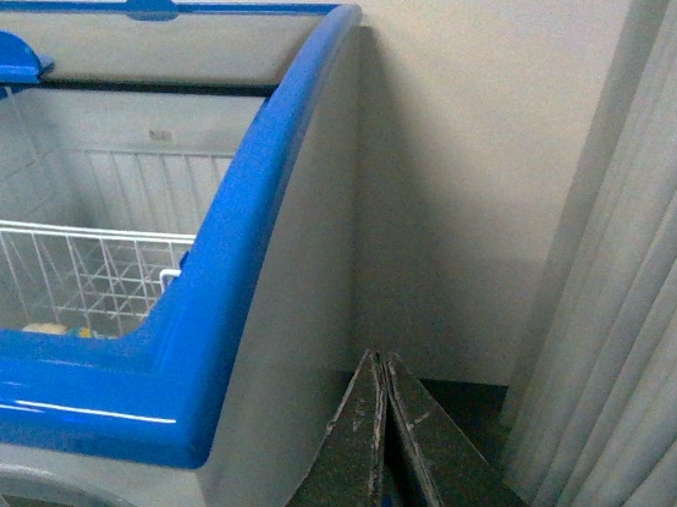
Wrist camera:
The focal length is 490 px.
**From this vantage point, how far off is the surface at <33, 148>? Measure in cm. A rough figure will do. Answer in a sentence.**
The surface at <33, 148> has a depth from the camera of 71cm.

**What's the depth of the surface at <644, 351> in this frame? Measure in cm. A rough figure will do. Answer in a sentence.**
The surface at <644, 351> sits 48cm from the camera.

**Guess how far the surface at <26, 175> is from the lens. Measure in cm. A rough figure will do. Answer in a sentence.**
Along the camera's viewing axis, the surface at <26, 175> is 69cm out.

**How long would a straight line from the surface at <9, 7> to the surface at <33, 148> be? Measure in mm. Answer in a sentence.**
Measured point to point, the surface at <9, 7> and the surface at <33, 148> are 197mm apart.

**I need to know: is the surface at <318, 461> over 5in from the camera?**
no

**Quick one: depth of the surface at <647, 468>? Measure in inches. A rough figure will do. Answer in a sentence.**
The z-distance from the camera to the surface at <647, 468> is 20in.

